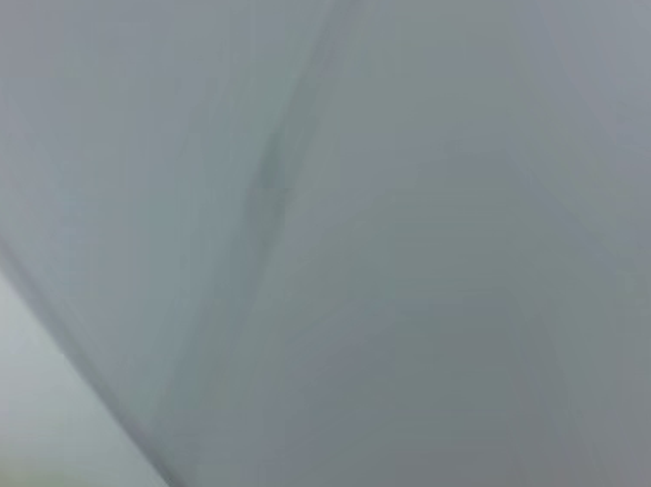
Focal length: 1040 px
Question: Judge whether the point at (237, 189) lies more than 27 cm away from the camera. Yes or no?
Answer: yes

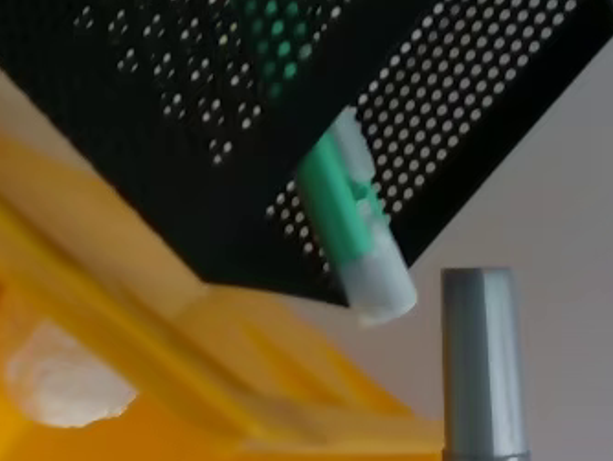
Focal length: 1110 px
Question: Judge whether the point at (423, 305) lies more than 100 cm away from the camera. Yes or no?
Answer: no

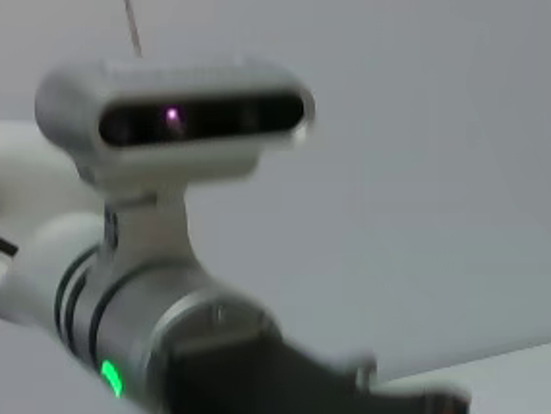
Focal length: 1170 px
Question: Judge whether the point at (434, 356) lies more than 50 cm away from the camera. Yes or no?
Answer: yes

